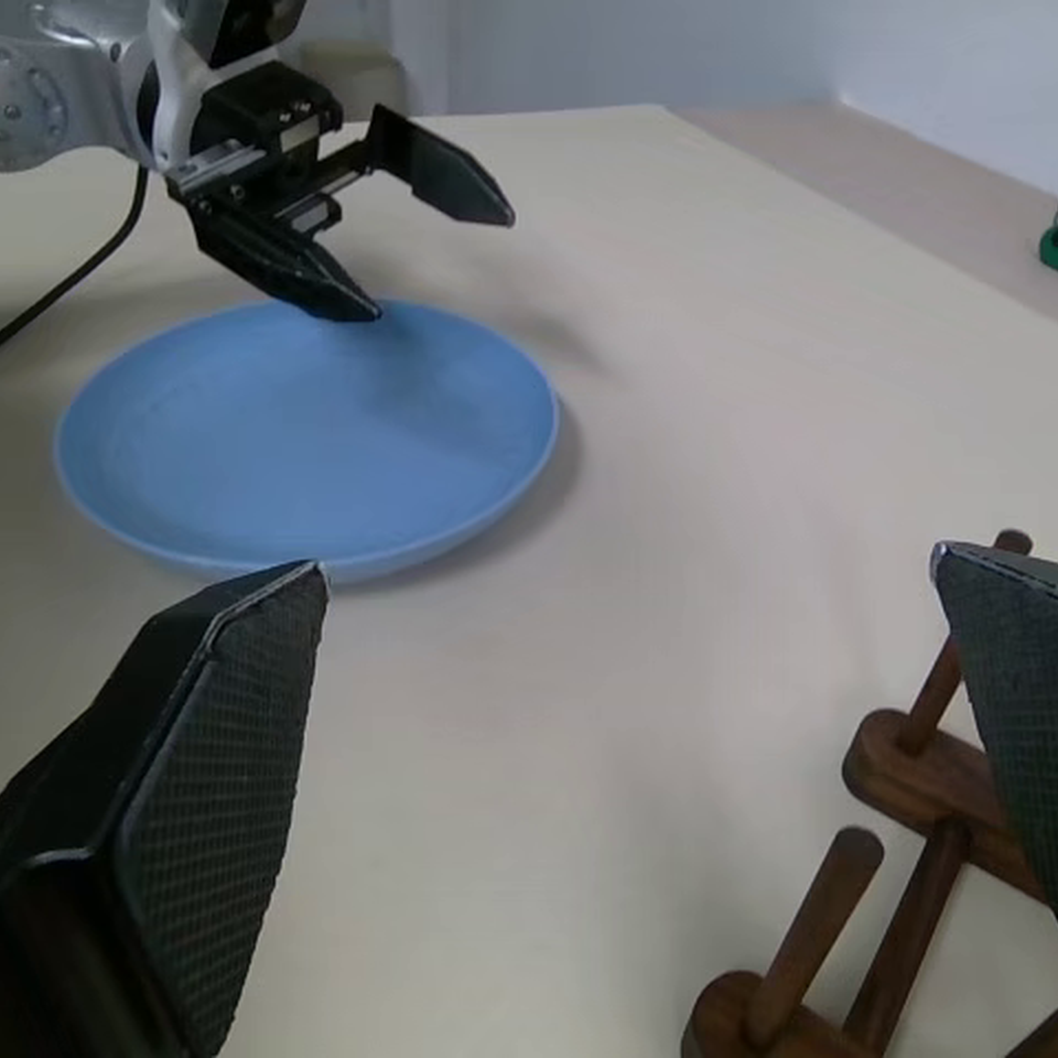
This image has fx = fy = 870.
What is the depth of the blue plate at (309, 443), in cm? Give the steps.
Actual span ≈ 19.3 cm
Opposite edges: (56, 443), (554, 443)
Apparent span = 554 − 56 = 498 px
Distance = focal length × actual span ÷ apparent span = 870 × 19.3 ÷ 498 = 33.7 cm
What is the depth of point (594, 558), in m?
0.331
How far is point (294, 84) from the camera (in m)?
0.337
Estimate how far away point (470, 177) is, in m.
0.383
